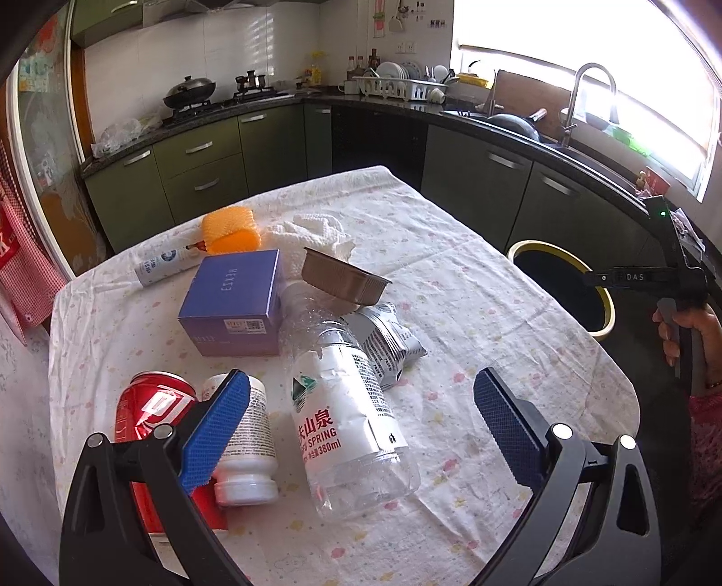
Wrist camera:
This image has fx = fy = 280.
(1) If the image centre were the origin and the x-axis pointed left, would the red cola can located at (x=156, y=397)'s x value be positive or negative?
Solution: positive
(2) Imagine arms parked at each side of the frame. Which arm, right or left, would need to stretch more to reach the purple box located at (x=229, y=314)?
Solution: right
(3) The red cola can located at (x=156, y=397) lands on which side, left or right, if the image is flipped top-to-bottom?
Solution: left
